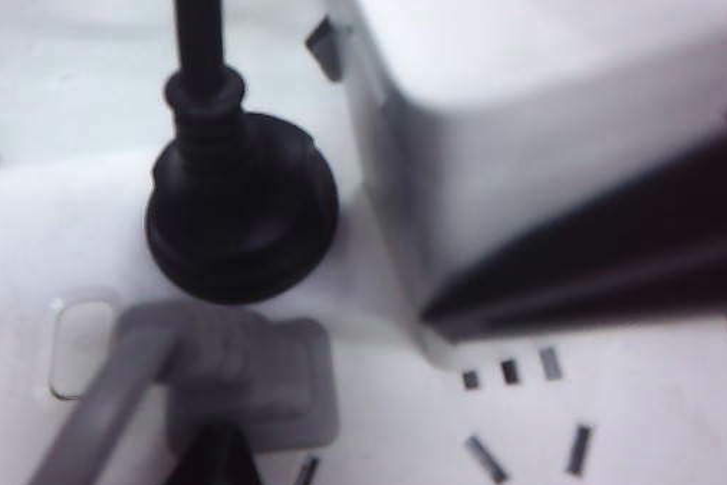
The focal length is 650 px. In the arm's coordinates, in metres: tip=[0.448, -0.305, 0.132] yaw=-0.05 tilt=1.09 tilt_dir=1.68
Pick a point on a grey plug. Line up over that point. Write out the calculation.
Grey plug: pixel (246, 379)
Where the gripper would land: (221, 434)
Gap right in the image ~ 0.004 m
Gap up in the image ~ 0.008 m
Image right, in the arm's axes = (cos(yaw), sin(yaw)) = (cos(-0.05), sin(-0.05)) = (0.999, -0.050)
Image up, in the arm's axes = (-sin(yaw), cos(yaw)) = (0.050, 0.999)
Move = gap right * image right + gap up * image up = 0.004 * (0.999, -0.050) + 0.008 * (0.050, 0.999) = (0.004, 0.008) m
Target = tip + move = (0.448, -0.305) + (0.004, 0.008) = (0.452, -0.297) m
Distance to move = sqrt(0.004**2 + 0.008**2) = 0.009 m
Lined up to begin with (within 0.02 m)? 0.009 < 0.02, so yes
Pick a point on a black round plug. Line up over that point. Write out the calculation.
Black round plug: pixel (240, 206)
Where the gripper would land: (221, 434)
Gap right in the image ~ 0.005 m
Gap up in the image ~ 0.032 m
Image right, in the arm's axes = (cos(yaw), sin(yaw)) = (cos(-0.05), sin(-0.05)) = (0.999, -0.050)
Image up, in the arm's axes = (-sin(yaw), cos(yaw)) = (0.050, 0.999)
Move = gap right * image right + gap up * image up = 0.005 * (0.999, -0.050) + 0.032 * (0.050, 0.999) = (0.007, 0.032) m
Target = tip + move = (0.448, -0.305) + (0.007, 0.032) = (0.455, -0.273) m
Distance to move = sqrt(0.007**2 + 0.032**2) = 0.033 m
Lined up to begin with (within 0.02 m)? 0.033 >= 0.02, so no
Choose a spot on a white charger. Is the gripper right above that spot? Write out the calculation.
White charger: pixel (503, 101)
Where the gripper would land: (221, 434)
Gap right in the image ~ 0.042 m
Gap up in the image ~ 0.014 m
Image right, in the arm's axes = (cos(yaw), sin(yaw)) = (cos(-0.05), sin(-0.05)) = (0.999, -0.050)
Image up, in the arm's axes = (-sin(yaw), cos(yaw)) = (0.050, 0.999)
Move = gap right * image right + gap up * image up = 0.042 * (0.999, -0.050) + 0.014 * (0.050, 0.999) = (0.043, 0.012) m
Target = tip + move = (0.448, -0.305) + (0.043, 0.012) = (0.491, -0.293) m
Distance to move = sqrt(0.043**2 + 0.012**2) = 0.045 m
Lined up (within 0.02 m)? 0.045 >= 0.02, so no
